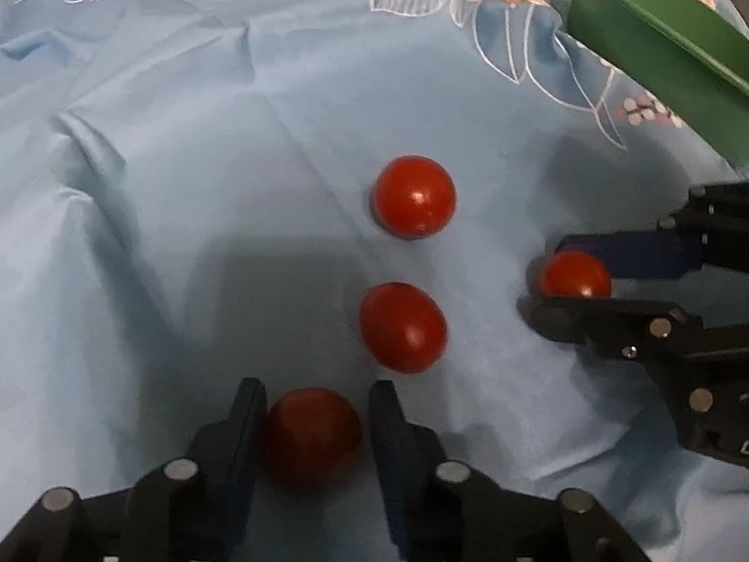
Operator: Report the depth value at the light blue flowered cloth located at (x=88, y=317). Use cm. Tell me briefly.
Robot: I'd estimate 12 cm.
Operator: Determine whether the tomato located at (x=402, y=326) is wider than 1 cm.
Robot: Yes.
